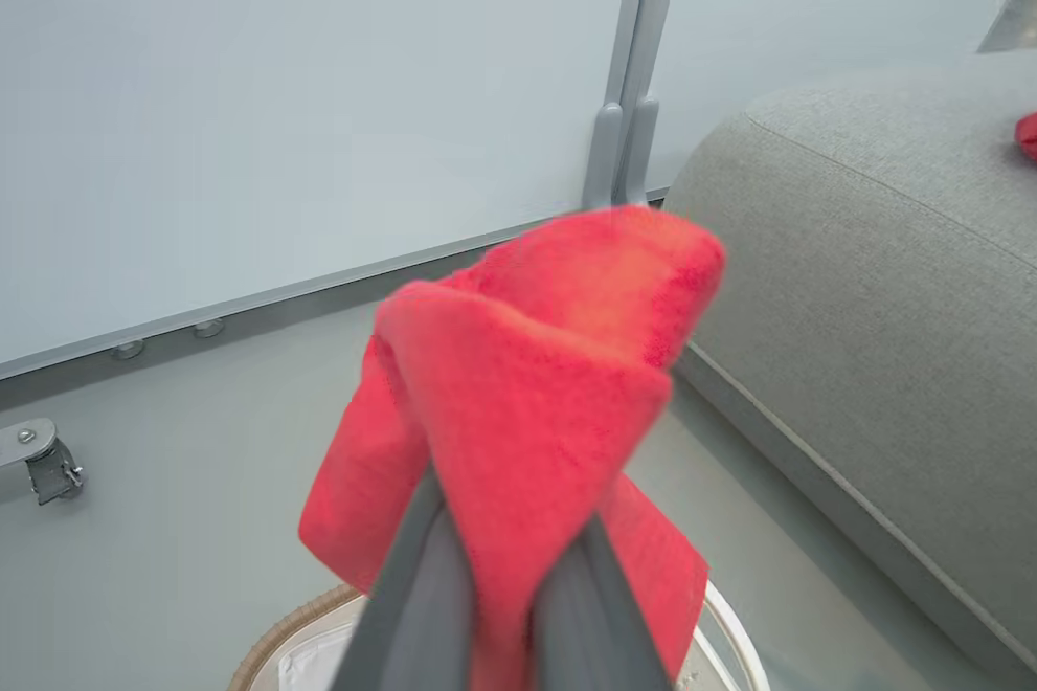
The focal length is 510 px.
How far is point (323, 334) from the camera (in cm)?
69.7
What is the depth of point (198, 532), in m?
0.498
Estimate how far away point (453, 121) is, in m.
0.605
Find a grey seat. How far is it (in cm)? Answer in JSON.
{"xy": [920, 352], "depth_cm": 35.1}
